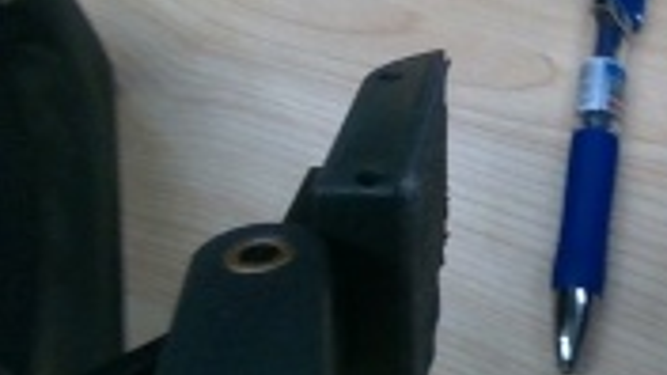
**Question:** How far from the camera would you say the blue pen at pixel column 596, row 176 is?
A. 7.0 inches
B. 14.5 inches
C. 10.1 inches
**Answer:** A

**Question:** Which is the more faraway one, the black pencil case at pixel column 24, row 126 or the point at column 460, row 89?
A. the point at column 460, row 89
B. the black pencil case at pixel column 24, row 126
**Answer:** A

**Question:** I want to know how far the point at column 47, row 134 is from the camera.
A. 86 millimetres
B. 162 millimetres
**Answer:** B

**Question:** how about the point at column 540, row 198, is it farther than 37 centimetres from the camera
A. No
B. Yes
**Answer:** A

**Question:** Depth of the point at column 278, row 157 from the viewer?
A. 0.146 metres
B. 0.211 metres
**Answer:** B

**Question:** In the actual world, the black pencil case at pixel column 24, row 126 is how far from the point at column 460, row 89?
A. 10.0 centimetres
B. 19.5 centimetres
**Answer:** A

